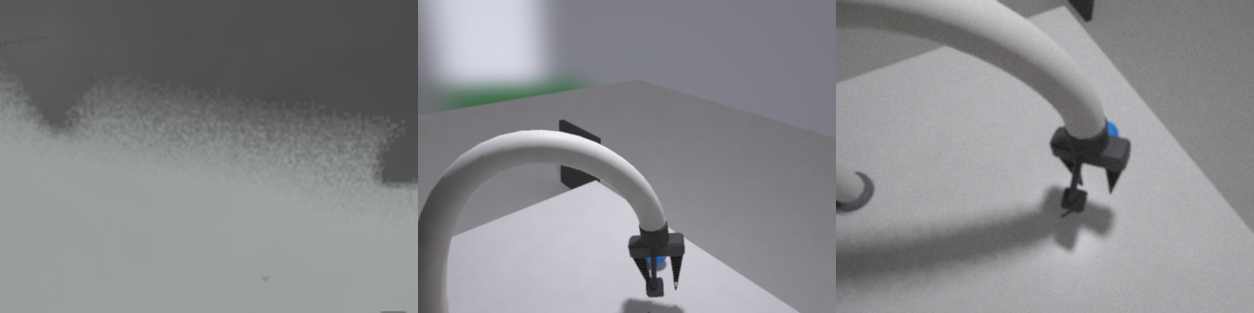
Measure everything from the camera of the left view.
**Question:** Checking: how far is the spot at pixel (x=83, y=171) from my camera right now in inches? Round it. Just the number.
**Answer:** 5

**Question:** What's the z-distance of the spot at pixel (x=40, y=290) from the camera in inches? Round it. Just the number.
**Answer:** 6

**Question:** I want to know how far the spot at pixel (x=165, y=263) is from the camera. Measure in inches. Round it. Just the number.
**Answer:** 5

**Question:** Can you tell how far the spot at pixel (x=69, y=273) is from the camera in inches? Round it. Just the number.
**Answer:** 6

**Question:** What depth does the camera see the spot at pixel (x=80, y=45) at in inches? Round it. Just the number.
**Answer:** 5

**Question:** What is the depth value of the spot at pixel (x=408, y=253) in inches? Round it. Just the number.
**Answer:** 5

